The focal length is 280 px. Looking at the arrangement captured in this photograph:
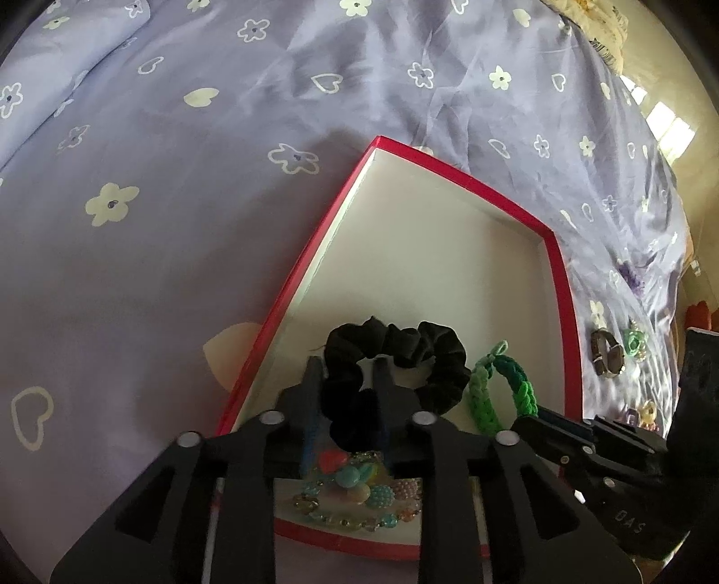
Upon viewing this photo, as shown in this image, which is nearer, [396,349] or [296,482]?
[296,482]

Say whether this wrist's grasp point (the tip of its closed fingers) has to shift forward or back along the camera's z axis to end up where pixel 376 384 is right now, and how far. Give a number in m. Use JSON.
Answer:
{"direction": "back", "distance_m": 0.033}

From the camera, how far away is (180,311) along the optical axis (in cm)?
12.4

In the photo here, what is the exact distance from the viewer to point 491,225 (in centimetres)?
24.0

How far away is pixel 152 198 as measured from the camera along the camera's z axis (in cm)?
14.6

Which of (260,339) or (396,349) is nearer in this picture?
(260,339)

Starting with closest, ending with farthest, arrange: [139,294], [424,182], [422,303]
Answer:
[139,294]
[422,303]
[424,182]

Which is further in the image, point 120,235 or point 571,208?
point 571,208

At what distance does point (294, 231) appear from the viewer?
0.553 ft

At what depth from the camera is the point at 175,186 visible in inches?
6.10

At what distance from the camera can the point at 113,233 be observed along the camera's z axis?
4.97 inches

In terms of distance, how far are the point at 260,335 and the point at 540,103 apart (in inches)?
21.52

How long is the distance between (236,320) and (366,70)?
32.5 centimetres

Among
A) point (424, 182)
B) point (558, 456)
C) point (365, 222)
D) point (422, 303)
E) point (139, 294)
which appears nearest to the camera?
point (558, 456)

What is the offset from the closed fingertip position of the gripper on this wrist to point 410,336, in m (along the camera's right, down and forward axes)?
(0.033, -0.014, 0.009)

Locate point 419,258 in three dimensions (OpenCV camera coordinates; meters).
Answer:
(0.053, -0.027, 0.195)

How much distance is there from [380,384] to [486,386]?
0.089 metres

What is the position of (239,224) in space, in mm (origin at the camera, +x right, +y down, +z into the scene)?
(-66, -44, 159)

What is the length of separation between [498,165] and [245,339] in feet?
1.127

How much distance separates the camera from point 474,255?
0.213 m

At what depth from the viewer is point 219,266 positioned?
143mm

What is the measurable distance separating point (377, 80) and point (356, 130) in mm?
107

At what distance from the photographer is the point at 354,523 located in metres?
0.097

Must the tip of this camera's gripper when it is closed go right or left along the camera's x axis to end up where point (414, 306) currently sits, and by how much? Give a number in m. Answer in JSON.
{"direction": "right", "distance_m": 0.043}

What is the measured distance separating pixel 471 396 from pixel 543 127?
1.582 ft

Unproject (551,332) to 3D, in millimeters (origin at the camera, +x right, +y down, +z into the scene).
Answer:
(178, 32, 193)

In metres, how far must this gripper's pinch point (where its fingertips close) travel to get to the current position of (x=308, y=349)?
0.024
